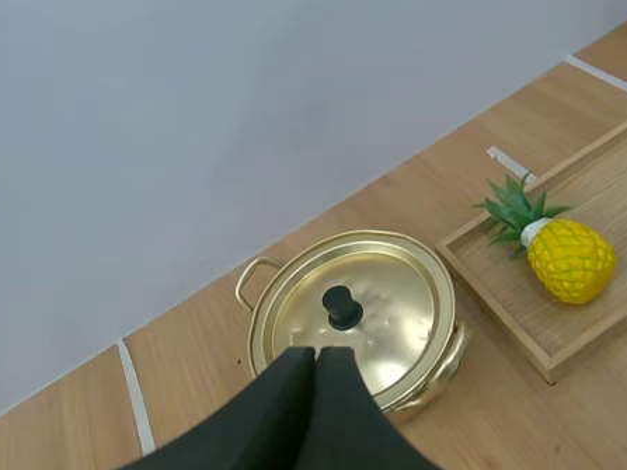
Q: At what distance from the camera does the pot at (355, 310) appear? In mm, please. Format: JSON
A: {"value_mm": 419}
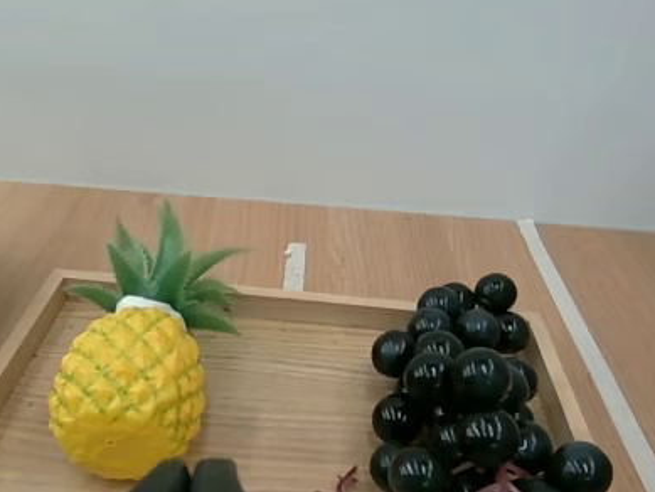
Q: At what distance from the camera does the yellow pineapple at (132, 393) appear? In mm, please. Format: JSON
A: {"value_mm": 219}
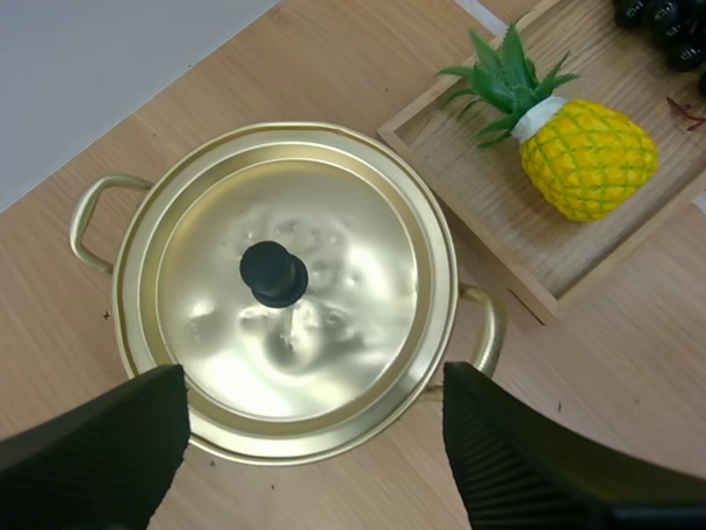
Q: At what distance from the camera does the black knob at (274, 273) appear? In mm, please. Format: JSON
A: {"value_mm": 196}
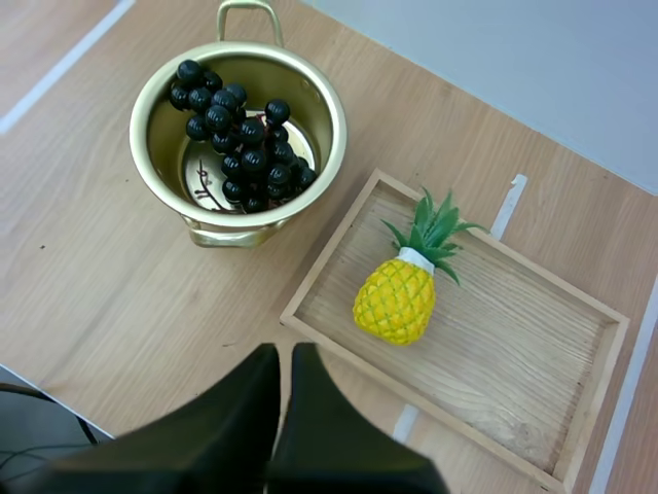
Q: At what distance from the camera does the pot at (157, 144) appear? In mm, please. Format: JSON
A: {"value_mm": 328}
